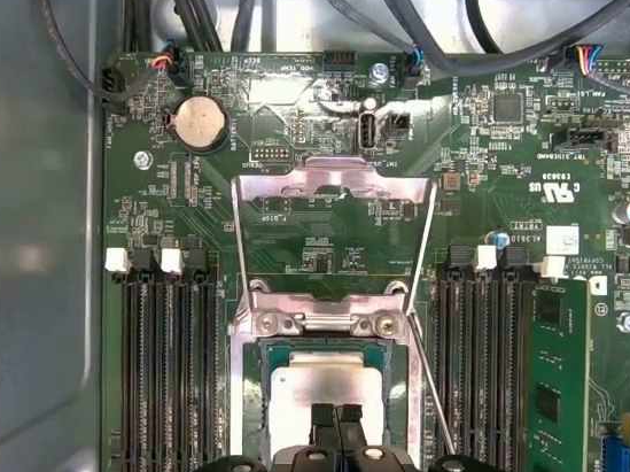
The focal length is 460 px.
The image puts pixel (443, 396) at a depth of 18 cm.
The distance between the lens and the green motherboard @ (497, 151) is 18 cm.
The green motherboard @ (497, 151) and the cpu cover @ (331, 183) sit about 7 cm from each other.
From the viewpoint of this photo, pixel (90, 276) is 17 cm away.
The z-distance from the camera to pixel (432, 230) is 18 cm.
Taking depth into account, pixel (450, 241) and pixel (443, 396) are 6 cm apart.
